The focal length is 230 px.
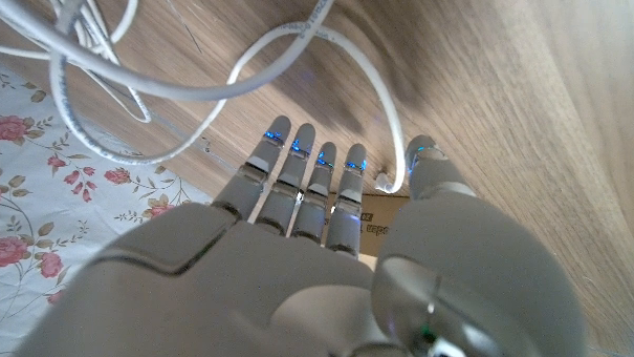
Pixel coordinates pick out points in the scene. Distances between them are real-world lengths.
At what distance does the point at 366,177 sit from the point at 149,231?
0.205m

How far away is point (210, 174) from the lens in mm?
447

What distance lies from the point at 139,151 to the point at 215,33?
474 mm

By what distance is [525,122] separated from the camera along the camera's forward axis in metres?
0.135

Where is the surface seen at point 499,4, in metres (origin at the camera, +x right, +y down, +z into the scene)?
(0.077, -0.068, 0.102)

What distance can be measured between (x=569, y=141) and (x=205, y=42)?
24.8 cm

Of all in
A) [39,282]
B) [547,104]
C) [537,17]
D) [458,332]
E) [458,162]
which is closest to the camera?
[458,332]

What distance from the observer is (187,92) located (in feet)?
0.300

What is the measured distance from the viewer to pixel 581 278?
0.231 meters

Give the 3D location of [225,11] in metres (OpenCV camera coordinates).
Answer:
(-0.060, -0.102, 0.157)

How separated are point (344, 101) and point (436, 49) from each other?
67 mm

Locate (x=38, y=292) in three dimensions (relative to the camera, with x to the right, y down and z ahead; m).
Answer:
(-0.514, 0.194, 0.420)

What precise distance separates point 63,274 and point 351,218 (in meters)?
0.621

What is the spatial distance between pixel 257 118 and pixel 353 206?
15.8 cm

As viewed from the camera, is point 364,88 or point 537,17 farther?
point 364,88

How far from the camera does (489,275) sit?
4.5 centimetres

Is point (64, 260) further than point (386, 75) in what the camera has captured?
Yes

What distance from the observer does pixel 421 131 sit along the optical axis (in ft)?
0.553

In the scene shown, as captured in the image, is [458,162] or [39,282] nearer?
[458,162]

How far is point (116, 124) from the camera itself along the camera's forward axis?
0.434 m

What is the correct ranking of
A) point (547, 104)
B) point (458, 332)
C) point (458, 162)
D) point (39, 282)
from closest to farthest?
1. point (458, 332)
2. point (547, 104)
3. point (458, 162)
4. point (39, 282)

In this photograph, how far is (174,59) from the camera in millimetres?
218

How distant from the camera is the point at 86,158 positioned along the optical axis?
49.4cm
